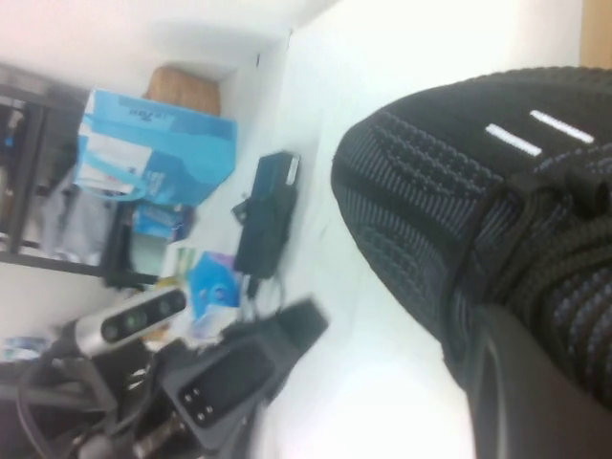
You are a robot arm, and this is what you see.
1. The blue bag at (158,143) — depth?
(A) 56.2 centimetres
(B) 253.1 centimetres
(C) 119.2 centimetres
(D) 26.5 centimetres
C
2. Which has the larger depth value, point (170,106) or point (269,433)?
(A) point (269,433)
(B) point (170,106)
B
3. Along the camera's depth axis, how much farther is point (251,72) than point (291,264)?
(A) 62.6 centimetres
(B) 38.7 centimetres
B
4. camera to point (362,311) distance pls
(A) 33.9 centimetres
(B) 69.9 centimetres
B
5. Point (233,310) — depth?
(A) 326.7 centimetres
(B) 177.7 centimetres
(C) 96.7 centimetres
C
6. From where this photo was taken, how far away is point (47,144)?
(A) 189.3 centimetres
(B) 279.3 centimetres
A
